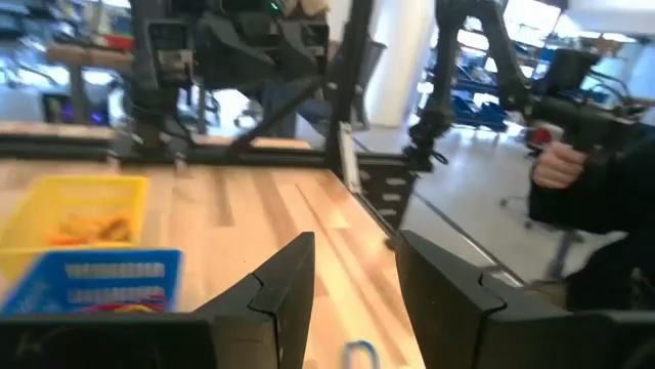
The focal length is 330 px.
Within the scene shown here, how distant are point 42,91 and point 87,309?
252.1 centimetres

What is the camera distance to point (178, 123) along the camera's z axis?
0.62 meters

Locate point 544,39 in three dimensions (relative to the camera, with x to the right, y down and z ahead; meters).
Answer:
(2.930, -2.016, 4.459)

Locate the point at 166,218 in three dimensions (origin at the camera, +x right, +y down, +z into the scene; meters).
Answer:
(-0.228, 0.043, 0.461)

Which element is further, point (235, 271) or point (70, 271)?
point (235, 271)

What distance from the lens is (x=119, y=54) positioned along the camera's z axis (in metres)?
1.64

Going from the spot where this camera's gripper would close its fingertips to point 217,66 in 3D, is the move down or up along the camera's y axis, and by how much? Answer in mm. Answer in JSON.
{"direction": "up", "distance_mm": 128}

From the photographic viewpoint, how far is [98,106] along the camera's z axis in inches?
80.09

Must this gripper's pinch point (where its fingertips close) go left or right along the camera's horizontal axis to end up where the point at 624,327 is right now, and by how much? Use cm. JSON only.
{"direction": "right", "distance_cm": 2.1}

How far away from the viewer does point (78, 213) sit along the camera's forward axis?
408 millimetres

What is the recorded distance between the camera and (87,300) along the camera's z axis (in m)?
0.30

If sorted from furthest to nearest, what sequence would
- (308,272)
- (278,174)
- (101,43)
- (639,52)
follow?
(639,52)
(101,43)
(278,174)
(308,272)

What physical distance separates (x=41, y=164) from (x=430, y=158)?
30.89 inches

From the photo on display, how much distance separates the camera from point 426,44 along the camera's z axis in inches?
163.87

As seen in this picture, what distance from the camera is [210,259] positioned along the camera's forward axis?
1.320 ft

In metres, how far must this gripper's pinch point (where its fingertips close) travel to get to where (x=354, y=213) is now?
0.47

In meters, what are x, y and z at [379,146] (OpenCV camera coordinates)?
(0.570, -0.480, 3.826)

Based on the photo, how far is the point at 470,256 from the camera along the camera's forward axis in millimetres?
2144

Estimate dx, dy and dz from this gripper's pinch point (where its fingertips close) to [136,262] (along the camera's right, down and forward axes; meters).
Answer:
(-0.191, 0.051, 0.198)

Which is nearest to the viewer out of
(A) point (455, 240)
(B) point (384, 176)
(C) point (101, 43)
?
(B) point (384, 176)

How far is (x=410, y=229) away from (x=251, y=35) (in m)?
2.18

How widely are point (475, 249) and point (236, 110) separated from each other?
264.9 centimetres

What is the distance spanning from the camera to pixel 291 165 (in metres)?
0.72

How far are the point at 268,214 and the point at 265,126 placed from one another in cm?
21.3

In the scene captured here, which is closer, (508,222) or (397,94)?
(508,222)

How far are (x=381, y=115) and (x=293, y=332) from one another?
4545 millimetres

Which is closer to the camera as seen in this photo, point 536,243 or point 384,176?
point 384,176
